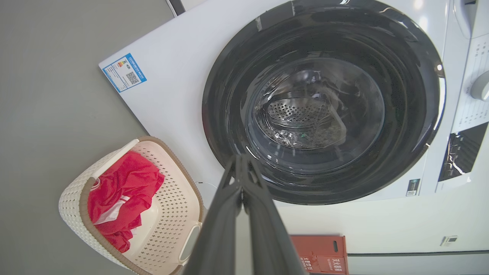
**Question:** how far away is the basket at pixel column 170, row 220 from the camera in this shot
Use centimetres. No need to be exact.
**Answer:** 56 centimetres

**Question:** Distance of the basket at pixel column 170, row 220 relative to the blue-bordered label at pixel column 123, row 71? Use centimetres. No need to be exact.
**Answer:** 44 centimetres

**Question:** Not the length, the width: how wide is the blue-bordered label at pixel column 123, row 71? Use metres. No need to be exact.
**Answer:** 0.07 metres

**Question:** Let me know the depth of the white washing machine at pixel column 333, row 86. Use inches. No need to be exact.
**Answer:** 17 inches

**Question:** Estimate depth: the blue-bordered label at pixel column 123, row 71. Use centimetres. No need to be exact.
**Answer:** 49 centimetres

